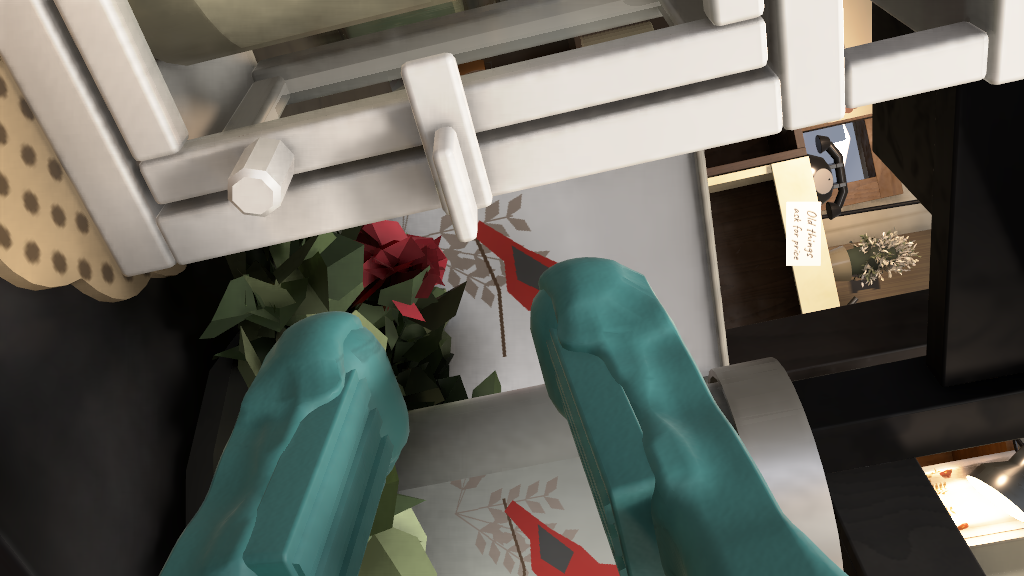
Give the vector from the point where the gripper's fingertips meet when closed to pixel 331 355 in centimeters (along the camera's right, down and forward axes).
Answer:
(-1.7, -0.1, -1.3)

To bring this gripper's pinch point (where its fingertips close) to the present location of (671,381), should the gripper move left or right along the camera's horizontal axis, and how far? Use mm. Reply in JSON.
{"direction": "right", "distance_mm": 24}

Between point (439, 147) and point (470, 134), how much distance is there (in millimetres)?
12

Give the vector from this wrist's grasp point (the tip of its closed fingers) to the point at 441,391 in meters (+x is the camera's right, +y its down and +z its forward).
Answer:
(-0.021, 0.030, 0.208)

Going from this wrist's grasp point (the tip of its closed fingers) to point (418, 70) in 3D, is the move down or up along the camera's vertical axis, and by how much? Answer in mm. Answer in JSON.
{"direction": "up", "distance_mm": 48}

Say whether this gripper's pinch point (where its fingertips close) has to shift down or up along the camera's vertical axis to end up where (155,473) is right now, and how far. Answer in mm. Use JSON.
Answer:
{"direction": "down", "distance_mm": 30}

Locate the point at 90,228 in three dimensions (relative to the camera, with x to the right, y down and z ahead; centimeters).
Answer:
(-8.4, -1.2, 17.4)

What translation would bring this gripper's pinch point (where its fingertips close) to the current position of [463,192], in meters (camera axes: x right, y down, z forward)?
(-0.002, -0.026, 0.032)

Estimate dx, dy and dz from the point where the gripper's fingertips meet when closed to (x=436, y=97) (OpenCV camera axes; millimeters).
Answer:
(-7, -44, 34)

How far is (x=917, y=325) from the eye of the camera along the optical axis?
1.631 ft

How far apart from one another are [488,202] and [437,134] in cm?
1.9

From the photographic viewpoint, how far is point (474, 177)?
0.542 feet

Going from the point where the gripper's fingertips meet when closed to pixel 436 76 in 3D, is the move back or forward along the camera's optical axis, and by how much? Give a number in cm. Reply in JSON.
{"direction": "forward", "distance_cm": 3.2}

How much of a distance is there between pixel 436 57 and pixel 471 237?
32mm

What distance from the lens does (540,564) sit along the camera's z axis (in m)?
0.208

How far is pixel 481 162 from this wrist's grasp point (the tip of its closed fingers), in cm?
5.4

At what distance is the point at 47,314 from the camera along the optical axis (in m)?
0.160

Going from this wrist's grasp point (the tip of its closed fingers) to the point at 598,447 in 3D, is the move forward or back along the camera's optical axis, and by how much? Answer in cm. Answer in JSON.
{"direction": "back", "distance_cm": 3.3}

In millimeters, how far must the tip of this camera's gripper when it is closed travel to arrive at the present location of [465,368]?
241

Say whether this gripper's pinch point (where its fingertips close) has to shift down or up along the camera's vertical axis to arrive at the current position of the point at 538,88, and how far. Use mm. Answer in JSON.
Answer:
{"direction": "up", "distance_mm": 47}
